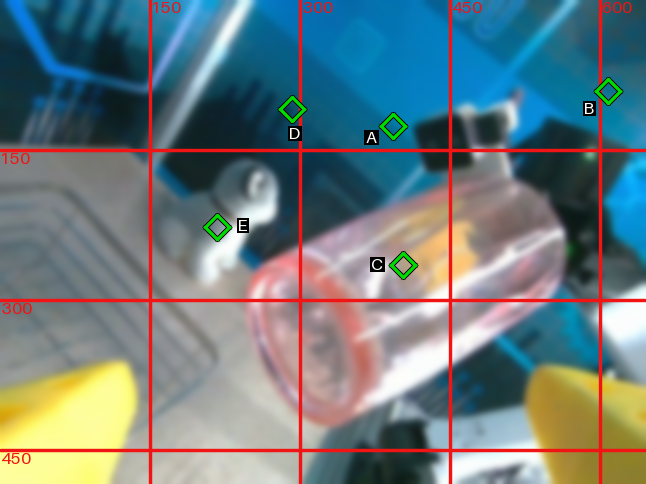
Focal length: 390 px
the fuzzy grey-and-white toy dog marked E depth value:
66.8 cm
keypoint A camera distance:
74.7 cm
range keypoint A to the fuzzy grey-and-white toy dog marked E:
37.7 cm
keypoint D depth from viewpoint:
80.8 cm
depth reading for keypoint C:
13.7 cm
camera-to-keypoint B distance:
62.5 cm
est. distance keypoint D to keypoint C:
73.4 cm
